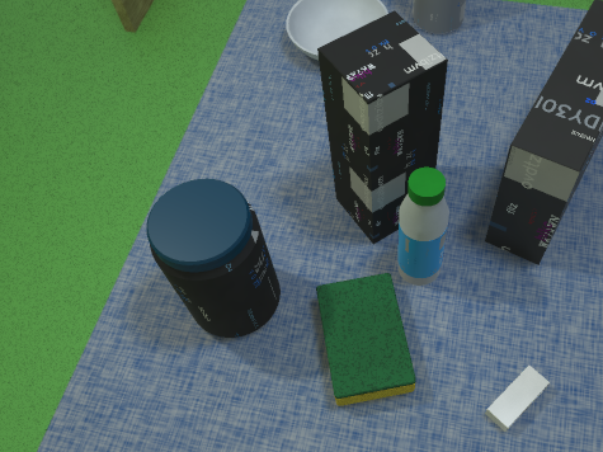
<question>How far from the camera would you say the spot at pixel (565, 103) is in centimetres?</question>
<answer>approximately 50.1 centimetres</answer>
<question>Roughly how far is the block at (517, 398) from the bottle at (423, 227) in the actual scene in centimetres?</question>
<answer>approximately 16.9 centimetres</answer>
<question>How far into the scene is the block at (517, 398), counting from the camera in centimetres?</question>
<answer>approximately 50.3 centimetres</answer>
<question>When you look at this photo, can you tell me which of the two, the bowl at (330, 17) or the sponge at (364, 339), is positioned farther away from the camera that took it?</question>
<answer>the bowl</answer>
